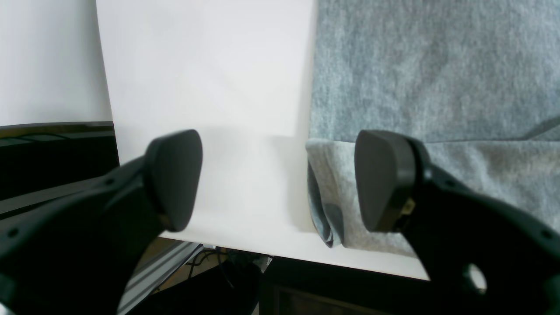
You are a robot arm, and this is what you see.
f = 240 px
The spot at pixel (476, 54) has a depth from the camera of 16.2 centimetres.
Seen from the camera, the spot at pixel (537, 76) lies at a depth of 14.8 centimetres.
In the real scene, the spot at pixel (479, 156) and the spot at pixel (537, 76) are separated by 5.9 centimetres, point to point.
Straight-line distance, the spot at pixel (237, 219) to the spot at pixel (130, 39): 23.1 centimetres.
